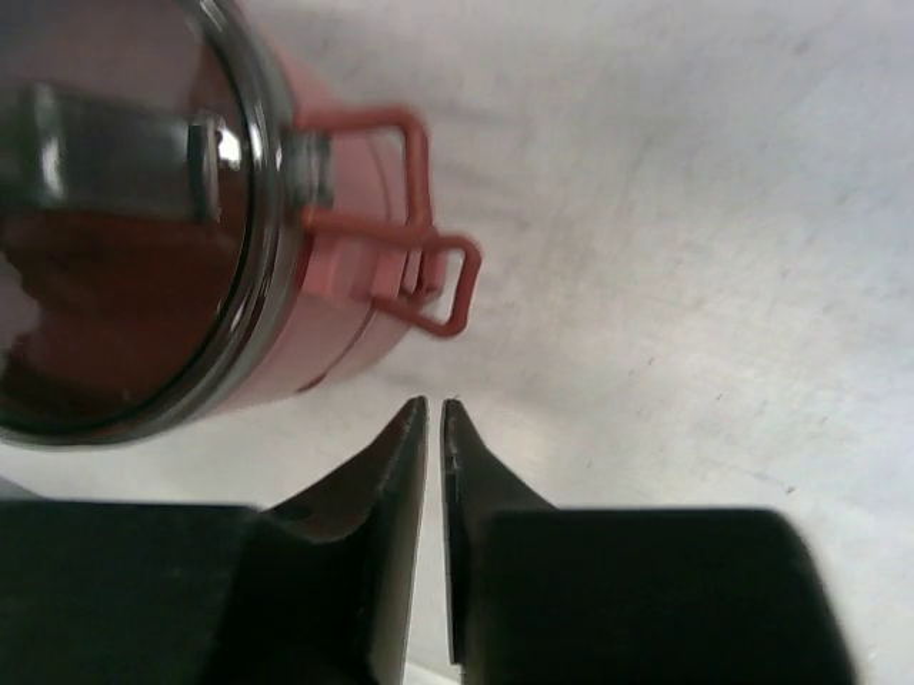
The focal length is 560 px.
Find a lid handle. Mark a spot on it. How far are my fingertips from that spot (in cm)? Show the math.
Where the fingertips would meet: pixel (433, 413), depth ≈ 14.9 cm
Lid handle: pixel (77, 150), depth ≈ 11.6 cm
Ahead = object depth − fingertip depth = 11.6 − 14.9 = -3.3 cm
Right of the fingertips ≈ -7.3 cm
Down from the fingertips ≈ -5.8 cm
Total distance = √(ahead² + right² + down²) = √((-3.3)² + (-7.3)² + (-5.8)²) = 9.9 cm
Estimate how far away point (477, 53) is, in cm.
27.1
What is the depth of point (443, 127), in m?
0.277
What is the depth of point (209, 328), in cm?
14.2
